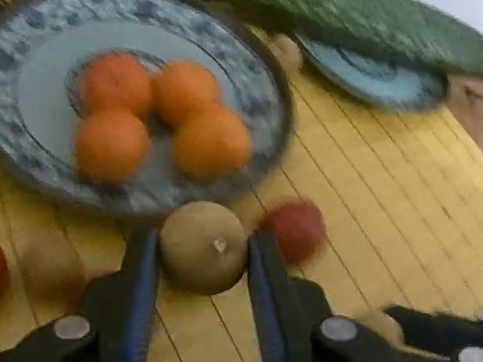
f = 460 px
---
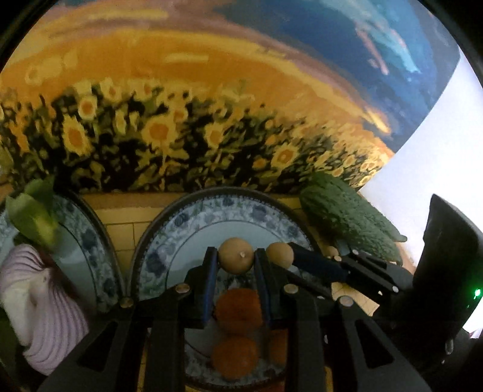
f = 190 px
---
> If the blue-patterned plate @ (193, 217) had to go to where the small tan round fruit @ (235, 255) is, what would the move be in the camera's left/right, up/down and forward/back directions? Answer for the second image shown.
3.3 cm to the right, 2.1 cm down, 3.7 cm back.
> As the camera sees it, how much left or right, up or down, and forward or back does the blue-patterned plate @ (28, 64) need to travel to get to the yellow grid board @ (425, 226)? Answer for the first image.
22.7 cm to the right, 9.3 cm down, 0.3 cm forward.
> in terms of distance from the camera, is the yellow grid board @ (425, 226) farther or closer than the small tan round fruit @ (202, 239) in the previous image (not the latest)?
Farther.
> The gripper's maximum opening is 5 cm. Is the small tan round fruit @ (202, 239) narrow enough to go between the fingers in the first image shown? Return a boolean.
True
